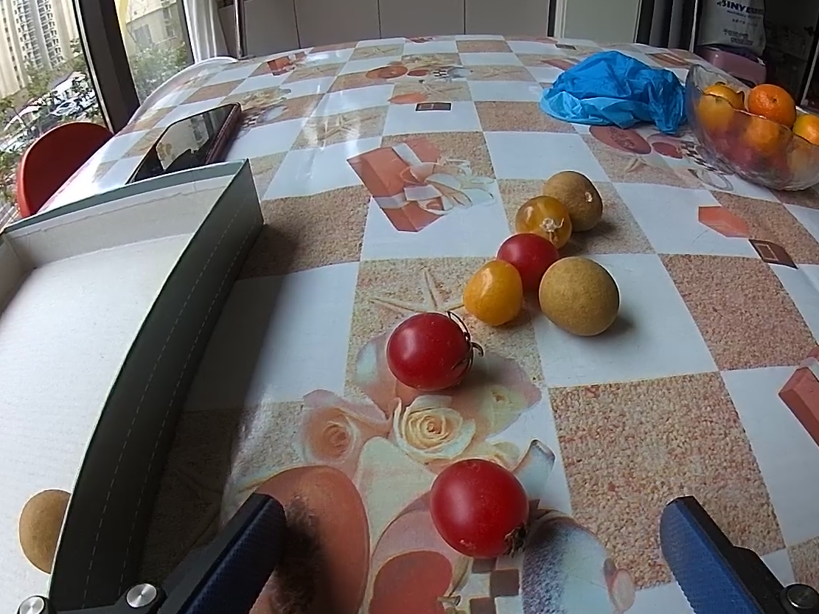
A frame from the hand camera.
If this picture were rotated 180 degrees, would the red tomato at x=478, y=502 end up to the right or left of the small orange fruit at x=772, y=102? right
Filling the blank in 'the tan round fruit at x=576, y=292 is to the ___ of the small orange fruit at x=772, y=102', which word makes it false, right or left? right
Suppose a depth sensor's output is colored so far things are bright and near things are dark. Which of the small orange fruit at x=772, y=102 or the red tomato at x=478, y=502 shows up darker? the red tomato
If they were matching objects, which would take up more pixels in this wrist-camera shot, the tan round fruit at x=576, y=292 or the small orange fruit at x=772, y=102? the tan round fruit
